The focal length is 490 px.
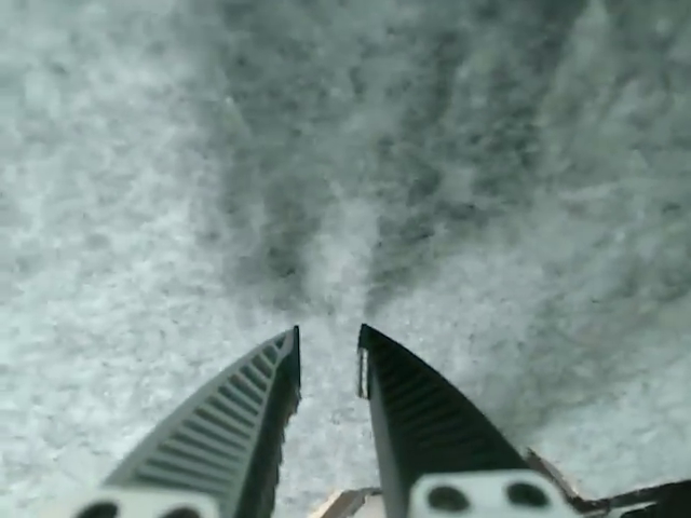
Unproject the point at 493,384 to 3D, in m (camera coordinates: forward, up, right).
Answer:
(0.157, -0.040, 0.048)

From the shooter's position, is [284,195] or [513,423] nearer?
[284,195]

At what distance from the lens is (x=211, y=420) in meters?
0.092

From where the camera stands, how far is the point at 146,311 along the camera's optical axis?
0.120 metres

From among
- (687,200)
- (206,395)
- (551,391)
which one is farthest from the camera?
(551,391)

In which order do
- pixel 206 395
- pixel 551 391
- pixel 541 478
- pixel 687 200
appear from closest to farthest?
1. pixel 541 478
2. pixel 206 395
3. pixel 687 200
4. pixel 551 391

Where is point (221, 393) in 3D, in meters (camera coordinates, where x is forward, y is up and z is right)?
(0.100, -0.027, -0.025)

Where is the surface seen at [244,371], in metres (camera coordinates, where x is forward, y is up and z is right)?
(0.107, -0.024, -0.022)

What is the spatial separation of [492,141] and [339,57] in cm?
3.8

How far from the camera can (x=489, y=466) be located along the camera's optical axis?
0.263ft

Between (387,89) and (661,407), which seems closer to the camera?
(387,89)

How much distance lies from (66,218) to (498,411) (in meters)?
0.141

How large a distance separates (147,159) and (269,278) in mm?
39

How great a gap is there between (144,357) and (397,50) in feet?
0.321

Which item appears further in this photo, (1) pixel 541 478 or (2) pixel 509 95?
(2) pixel 509 95

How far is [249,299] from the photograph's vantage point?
122 mm

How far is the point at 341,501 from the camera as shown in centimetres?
18.5

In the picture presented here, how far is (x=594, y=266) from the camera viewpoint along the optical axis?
0.433 ft

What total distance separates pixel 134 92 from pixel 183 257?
3.8 centimetres

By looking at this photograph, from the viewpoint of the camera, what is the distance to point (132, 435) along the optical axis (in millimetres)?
147

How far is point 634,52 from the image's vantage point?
0.323 feet

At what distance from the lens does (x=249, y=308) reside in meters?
0.124
